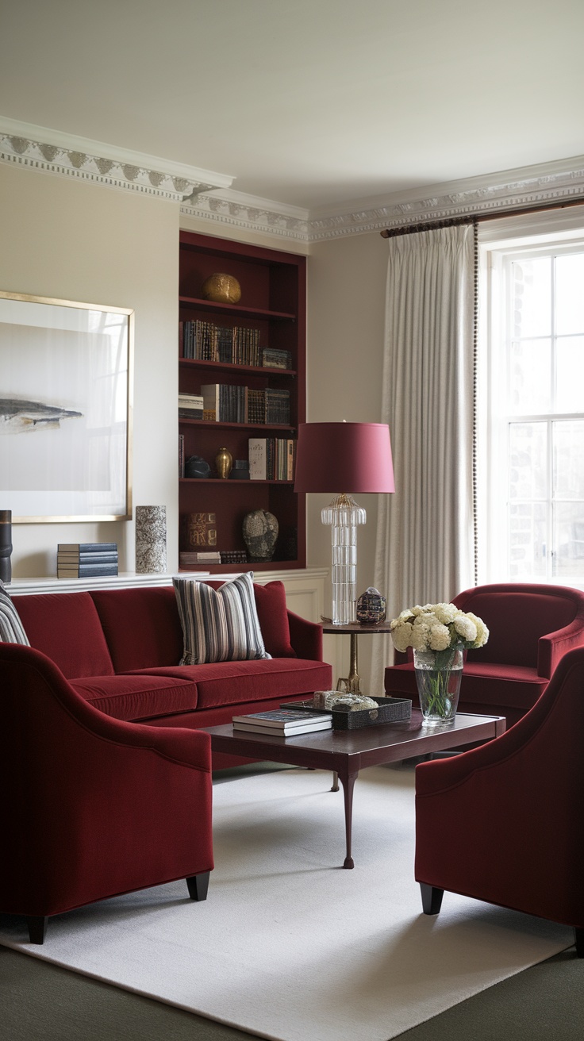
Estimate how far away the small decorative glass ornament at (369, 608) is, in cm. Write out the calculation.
Opposite edges: (370, 587), (370, 624)
Actual size ≈ 19.1 cm
Apparent size = 624 - 587 = 37 px
Focal length ≈ 1110 px
Depth = focal length * actual size / apparent size = 1110 * 19.1 / 37 = 573.0 cm
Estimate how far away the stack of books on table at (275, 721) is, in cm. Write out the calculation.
Opposite edges: (232, 719), (331, 726)
Actual size ≈ 36.3 cm
Apparent size = sqrt((331 - 232)^2 + (726 - 719)^2) = 99 px
Depth = focal length * actual size / apparent size = 1110 * 36.3 / 99 = 407.0 cm
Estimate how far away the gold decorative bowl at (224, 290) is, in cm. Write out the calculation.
Opposite edges: (202, 288), (241, 288)
Actual size ≈ 23.4 cm
Apparent size = 241 - 202 = 39 px
Depth = focal length * actual size / apparent size = 1110 * 23.4 / 39 = 666.0 cm
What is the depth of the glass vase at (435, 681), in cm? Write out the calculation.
Opposite edges: (436, 651), (441, 726)
Actual size ≈ 28.0 cm
Apparent size = sqrt((441 - 436)^2 + (726 - 651)^2) = 75 px
Depth = focal length * actual size / apparent size = 1110 * 28.0 / 75 = 414.4 cm
